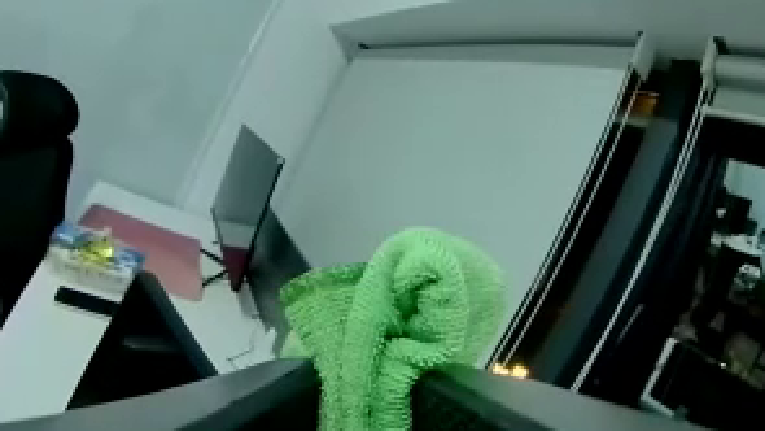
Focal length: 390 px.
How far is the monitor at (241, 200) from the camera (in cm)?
114.2
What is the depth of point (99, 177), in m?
1.40
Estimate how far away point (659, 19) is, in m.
0.59
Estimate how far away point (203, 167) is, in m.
1.58
